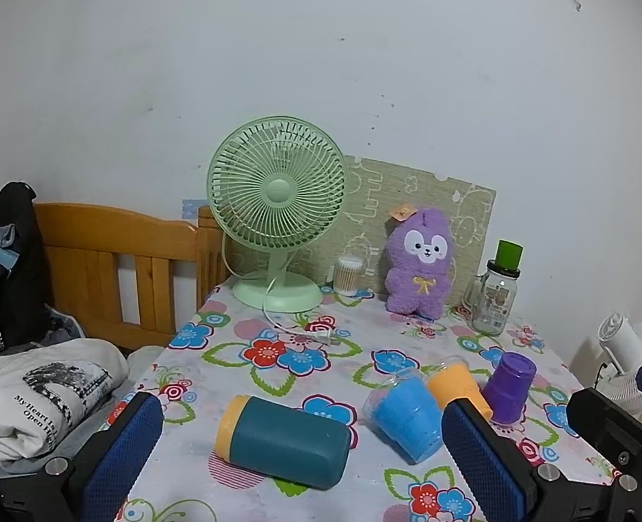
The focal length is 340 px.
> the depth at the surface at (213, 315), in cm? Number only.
53.1
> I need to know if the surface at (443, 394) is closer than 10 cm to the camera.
no
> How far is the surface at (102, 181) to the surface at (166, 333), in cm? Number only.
42.0
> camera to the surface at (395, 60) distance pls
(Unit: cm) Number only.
61.6
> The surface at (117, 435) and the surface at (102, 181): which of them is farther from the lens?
surface at (102, 181)
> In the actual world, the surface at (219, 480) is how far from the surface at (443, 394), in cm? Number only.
25.1
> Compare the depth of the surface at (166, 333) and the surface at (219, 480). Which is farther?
surface at (166, 333)
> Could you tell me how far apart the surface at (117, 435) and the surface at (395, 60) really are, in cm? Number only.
75.7
